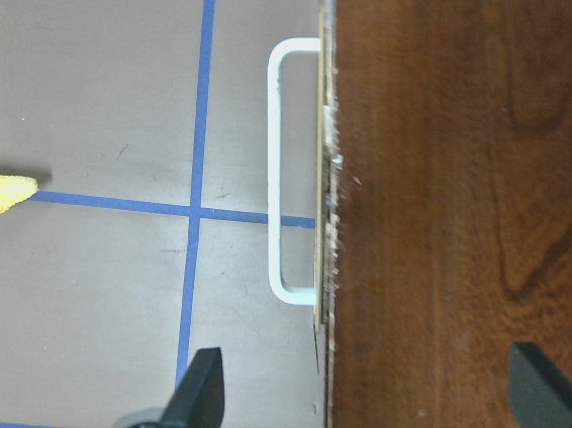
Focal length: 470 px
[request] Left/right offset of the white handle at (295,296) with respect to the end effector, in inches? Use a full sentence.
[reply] Lining my fingers up with the white handle at (295,296) takes a sideways move of 1.4 inches to the left.
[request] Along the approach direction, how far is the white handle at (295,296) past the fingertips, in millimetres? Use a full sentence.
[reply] Along where the gripper points, the separation between its tips and the white handle at (295,296) is 185 millimetres.
